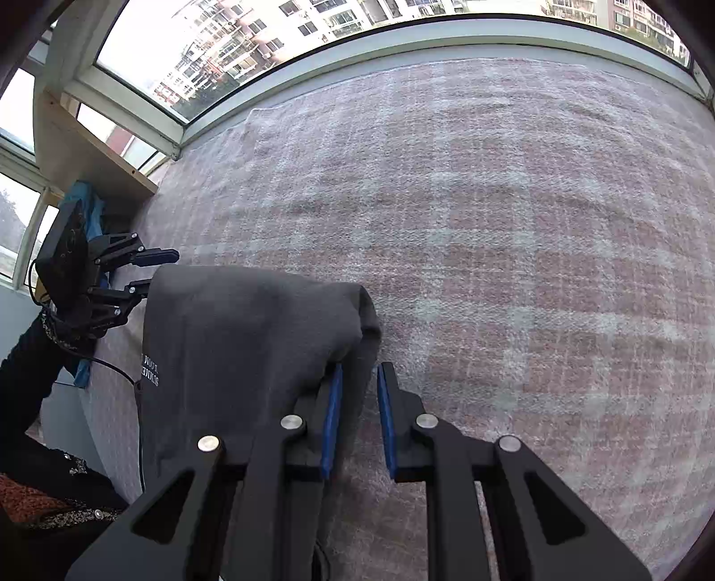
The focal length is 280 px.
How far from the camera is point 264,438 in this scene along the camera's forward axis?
67mm

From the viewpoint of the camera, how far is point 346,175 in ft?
0.623

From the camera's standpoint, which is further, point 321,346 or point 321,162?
point 321,162

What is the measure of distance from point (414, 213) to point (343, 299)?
0.073 meters

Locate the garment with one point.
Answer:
(250,335)

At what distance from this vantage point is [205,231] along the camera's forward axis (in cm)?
26.6

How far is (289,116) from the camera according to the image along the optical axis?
0.259 meters

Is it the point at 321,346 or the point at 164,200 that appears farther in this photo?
the point at 164,200

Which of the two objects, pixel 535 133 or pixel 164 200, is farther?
pixel 164 200

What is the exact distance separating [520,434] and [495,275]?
8.1 cm

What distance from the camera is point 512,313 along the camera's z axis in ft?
0.392

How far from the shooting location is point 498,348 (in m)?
0.118

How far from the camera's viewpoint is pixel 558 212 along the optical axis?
118 millimetres

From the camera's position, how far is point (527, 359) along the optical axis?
0.110m

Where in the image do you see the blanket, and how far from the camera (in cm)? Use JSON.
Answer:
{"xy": [492, 224], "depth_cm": 13.4}

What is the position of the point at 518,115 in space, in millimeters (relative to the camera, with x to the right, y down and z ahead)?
(117, -134, 141)

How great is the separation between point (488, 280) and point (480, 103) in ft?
0.486

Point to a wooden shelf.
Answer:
[90, 148]

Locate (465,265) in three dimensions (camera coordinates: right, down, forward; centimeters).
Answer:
(5.7, -1.7, 13.6)

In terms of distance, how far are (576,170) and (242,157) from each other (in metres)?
0.330
